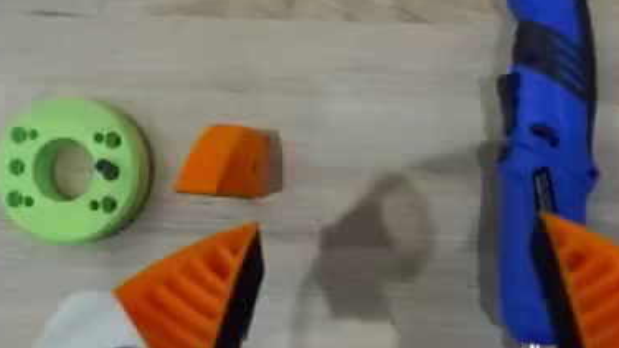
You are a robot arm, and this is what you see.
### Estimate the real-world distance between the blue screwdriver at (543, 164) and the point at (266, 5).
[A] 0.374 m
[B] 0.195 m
[B]

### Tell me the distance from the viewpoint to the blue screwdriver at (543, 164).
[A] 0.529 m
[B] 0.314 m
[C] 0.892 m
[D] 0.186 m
[B]

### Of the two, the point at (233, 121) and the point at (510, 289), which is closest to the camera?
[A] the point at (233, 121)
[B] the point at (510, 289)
[B]

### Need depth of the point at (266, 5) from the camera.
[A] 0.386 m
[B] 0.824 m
[A]

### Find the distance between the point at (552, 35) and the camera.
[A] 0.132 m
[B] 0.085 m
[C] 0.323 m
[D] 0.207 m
[C]

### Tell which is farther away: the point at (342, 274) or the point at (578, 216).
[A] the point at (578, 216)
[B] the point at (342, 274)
[B]

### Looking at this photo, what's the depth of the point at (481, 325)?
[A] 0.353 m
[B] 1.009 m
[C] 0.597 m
[A]

